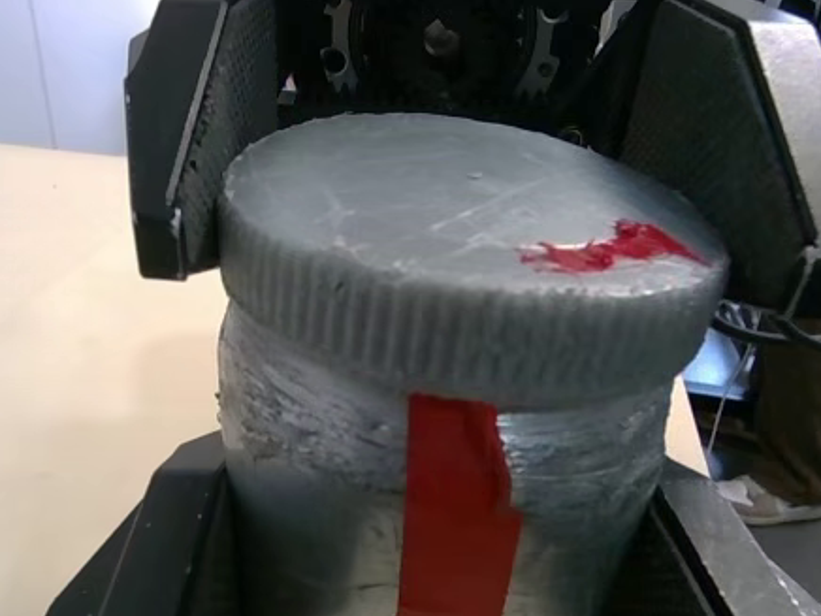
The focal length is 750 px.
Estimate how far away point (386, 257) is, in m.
0.057
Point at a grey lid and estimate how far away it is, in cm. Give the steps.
Location: (381, 236)
Endpoints: (220, 213), (712, 307)
Span in the image = sqrt((712 - 220)**2 + (307 - 213)**2) = 501 px
Actual span ~ 4.1 cm
Depth = focal length * actual span / span in the image = 750 * 4.1 / 501 = 6.1 cm
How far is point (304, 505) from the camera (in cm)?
6.6
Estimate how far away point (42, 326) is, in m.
0.421
